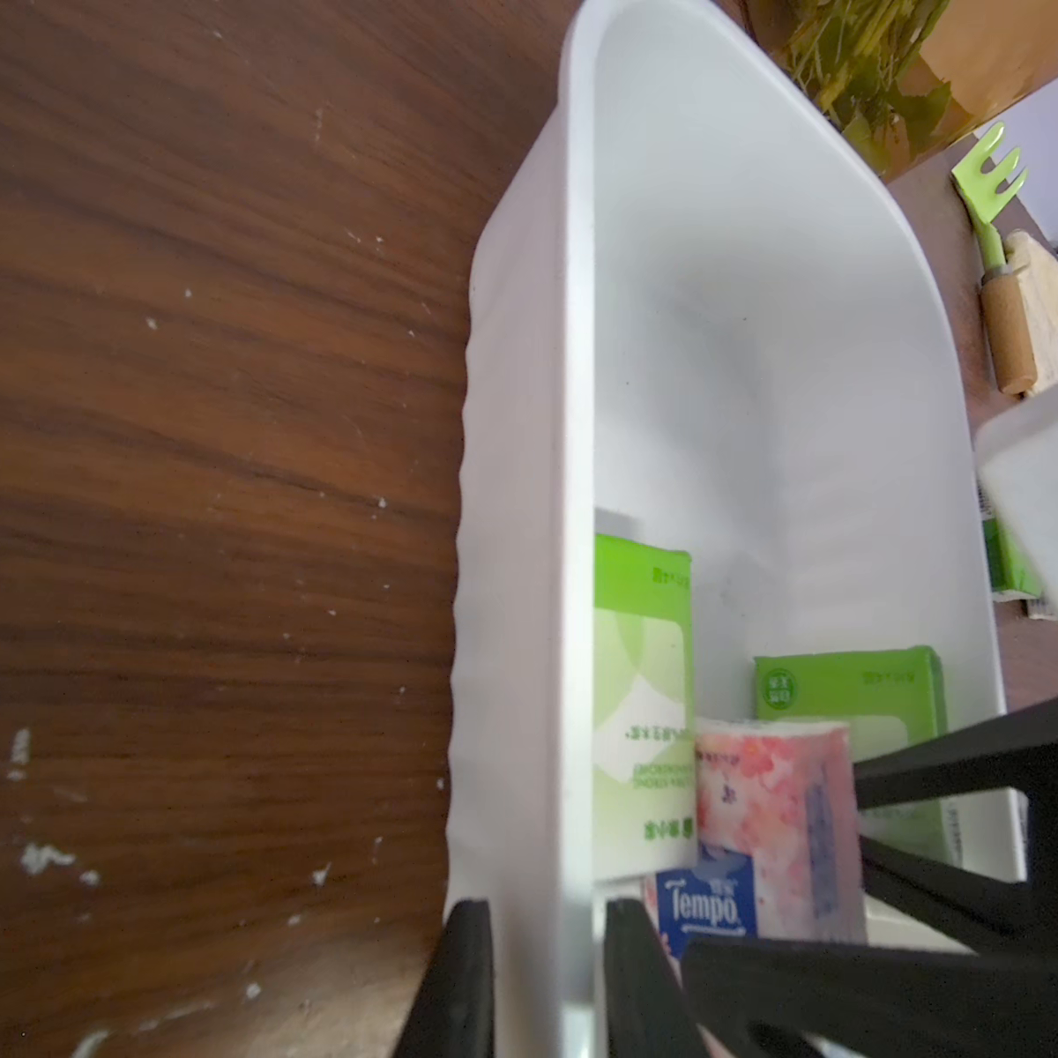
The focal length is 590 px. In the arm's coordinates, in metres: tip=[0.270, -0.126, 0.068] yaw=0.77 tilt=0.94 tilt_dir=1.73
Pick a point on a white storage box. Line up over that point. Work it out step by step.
White storage box: at (723, 368)
Where the gripper would land: (458, 873)
Offset right in the picture ≈ 0.105 m
Offset up in the picture ≈ 0.150 m
Picture right, in the arm's axes = (cos(yaw), sin(yaw)) = (cos(0.77), sin(0.77)) = (0.718, 0.696)
Picture up, in the arm's axes = (-sin(yaw), cos(yaw)) = (-0.696, 0.718)
Move = offset right × picture right + offset up × picture up = 0.105 × (0.718, 0.696) + 0.150 × (-0.696, 0.718) = (-0.029, 0.181) m
Target = tip + move = (0.270, -0.126) + (-0.029, 0.181) = (0.241, 0.055) m
Length of the move = √((-0.029)² + 0.181²) = 0.183 m
Lined up already (within 0.02 m)? 0.183 ≥ 0.02, so no
